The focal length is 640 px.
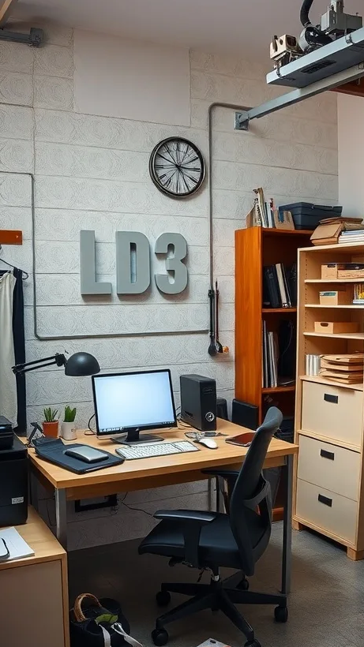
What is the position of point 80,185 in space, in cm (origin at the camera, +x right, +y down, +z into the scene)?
(-60, -82, 382)

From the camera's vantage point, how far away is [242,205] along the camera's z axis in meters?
4.35

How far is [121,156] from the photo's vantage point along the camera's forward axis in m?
3.93

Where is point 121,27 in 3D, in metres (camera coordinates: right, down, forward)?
(-0.35, -1.74, 3.78)

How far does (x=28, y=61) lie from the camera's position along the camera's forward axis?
12.0 feet

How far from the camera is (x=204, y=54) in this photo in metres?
4.18

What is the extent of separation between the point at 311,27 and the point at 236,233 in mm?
1857

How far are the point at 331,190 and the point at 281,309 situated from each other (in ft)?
3.60

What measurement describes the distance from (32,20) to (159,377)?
2.13 meters

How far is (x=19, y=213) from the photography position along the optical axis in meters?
3.66

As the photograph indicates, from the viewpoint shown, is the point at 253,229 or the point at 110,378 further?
the point at 253,229

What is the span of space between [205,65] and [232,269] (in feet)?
4.37

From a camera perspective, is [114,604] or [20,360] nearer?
[114,604]

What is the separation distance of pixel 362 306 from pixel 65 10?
7.65ft

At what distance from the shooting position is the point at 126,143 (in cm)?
395

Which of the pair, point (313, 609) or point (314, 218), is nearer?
point (313, 609)

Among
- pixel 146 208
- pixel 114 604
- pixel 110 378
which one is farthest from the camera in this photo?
pixel 146 208

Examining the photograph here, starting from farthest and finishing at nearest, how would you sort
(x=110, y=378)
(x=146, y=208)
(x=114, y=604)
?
(x=146, y=208) > (x=110, y=378) > (x=114, y=604)

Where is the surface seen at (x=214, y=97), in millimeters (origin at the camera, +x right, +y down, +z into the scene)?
(212, -1482, 4222)

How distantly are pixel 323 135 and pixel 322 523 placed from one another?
8.82 ft

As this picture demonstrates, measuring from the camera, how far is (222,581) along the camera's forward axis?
2987 millimetres

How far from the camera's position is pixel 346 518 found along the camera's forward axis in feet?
12.3

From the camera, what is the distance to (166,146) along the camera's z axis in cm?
407
